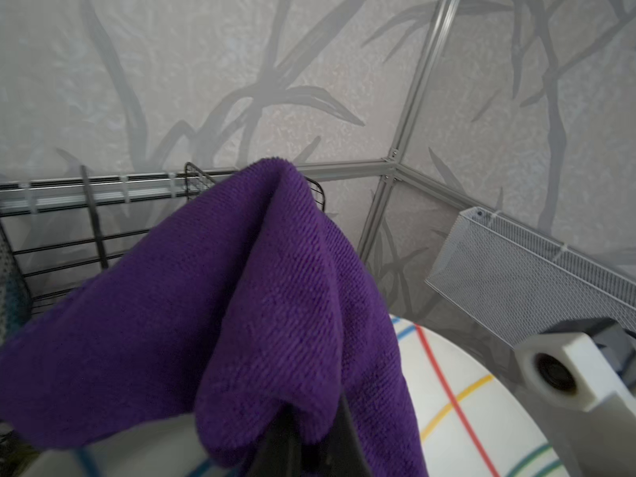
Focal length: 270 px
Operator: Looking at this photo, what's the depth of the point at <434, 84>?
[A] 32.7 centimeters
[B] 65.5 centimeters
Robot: B
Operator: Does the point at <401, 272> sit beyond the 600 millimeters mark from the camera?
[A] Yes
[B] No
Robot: A
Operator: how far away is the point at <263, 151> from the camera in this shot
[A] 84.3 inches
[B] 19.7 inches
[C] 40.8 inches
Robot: B
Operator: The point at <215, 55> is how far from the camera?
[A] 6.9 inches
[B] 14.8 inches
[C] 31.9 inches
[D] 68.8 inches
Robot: B
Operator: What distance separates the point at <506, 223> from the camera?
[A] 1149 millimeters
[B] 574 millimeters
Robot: B
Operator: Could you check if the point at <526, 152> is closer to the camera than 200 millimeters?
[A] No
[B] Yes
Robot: A
